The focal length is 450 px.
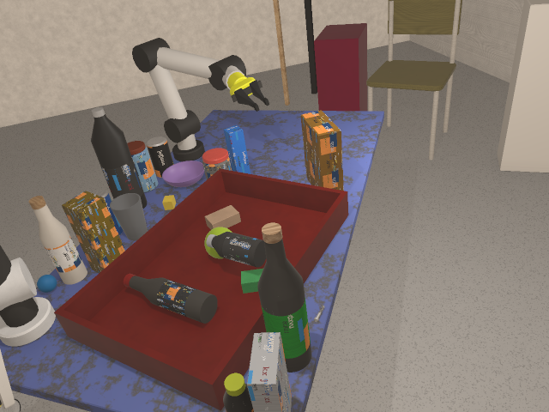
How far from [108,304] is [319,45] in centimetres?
215.9

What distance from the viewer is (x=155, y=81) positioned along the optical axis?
143.6cm

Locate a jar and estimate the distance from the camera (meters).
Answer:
[143, 165], 1.356 meters

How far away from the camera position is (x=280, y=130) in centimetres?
166.5

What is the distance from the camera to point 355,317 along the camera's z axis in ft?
5.865

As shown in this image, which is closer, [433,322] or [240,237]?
[240,237]

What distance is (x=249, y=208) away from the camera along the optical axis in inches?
49.62

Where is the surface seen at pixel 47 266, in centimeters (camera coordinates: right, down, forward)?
(-117.2, 31.2, 230.8)

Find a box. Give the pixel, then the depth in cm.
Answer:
[237,149], 127.2 cm

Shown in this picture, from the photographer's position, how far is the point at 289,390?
749 mm

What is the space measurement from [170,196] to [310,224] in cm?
43.6

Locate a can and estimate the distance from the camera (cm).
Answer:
[159,154], 142.2 cm

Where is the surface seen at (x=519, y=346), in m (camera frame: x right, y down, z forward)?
(0.871, 0.499, 1.589)

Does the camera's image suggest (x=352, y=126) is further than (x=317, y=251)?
Yes

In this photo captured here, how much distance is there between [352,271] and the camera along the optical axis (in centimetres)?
200.1

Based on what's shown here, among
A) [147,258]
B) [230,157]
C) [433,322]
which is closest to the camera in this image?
[147,258]

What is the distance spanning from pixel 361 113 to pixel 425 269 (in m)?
0.756

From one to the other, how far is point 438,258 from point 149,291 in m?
1.448

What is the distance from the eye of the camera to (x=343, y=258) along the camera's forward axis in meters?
1.047

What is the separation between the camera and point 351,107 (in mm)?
2860
